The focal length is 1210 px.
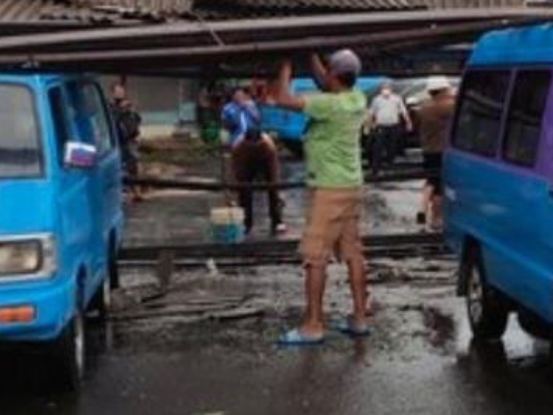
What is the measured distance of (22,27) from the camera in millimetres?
7808

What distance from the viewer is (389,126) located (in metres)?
21.2

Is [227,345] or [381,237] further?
[381,237]

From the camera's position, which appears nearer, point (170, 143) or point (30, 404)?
point (30, 404)

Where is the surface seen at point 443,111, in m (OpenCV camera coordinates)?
(1.79, -1.03, 12.93)

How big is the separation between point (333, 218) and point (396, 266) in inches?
132

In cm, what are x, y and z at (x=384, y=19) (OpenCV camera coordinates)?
(68, -118, 753)

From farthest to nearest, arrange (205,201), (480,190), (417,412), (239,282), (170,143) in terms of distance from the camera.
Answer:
(170,143) > (205,201) > (239,282) > (480,190) > (417,412)

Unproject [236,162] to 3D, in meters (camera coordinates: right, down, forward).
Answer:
(-0.46, -0.52, 14.01)

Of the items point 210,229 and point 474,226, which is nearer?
point 474,226

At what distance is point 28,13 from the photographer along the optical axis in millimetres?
11292

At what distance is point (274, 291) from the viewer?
1050 cm

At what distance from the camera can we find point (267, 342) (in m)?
8.53

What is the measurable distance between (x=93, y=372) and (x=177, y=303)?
84.0 inches

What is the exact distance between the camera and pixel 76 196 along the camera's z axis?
7.49m

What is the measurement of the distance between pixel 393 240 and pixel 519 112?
4.77 m

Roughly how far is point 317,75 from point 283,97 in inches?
17.3

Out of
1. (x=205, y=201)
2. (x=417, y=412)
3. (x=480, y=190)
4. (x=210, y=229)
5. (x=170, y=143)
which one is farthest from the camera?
(x=170, y=143)

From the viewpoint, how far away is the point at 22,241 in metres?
6.42

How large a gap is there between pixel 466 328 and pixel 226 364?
202 cm

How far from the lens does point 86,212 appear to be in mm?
7831

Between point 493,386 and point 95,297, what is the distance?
3245 millimetres

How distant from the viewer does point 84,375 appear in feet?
25.5
